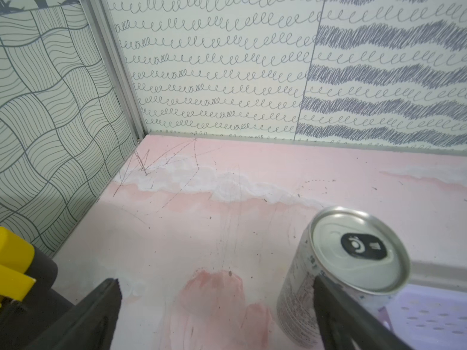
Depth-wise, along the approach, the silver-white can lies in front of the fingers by 1.1 in.
